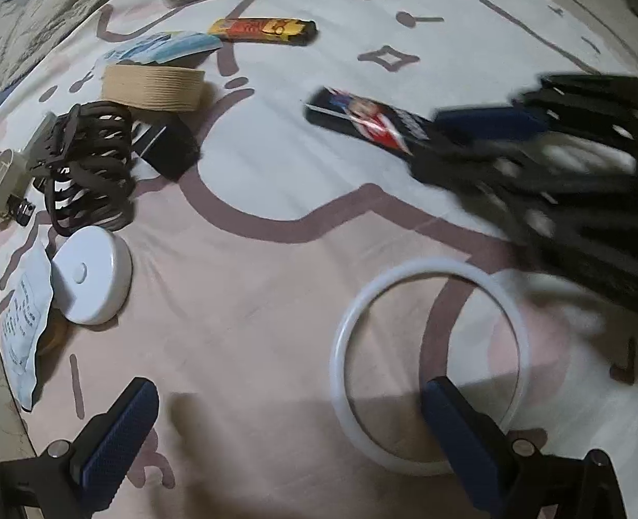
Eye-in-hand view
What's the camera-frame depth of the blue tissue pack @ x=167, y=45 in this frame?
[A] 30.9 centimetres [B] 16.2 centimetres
B
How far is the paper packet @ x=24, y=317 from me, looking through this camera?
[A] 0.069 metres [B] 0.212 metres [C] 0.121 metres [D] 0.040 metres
C
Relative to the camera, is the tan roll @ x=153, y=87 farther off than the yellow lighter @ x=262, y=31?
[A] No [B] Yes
A
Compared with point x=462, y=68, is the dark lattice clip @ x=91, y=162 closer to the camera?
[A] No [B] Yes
B
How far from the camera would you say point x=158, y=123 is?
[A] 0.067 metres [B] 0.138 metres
B
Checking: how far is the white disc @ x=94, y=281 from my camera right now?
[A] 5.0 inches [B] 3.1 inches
A
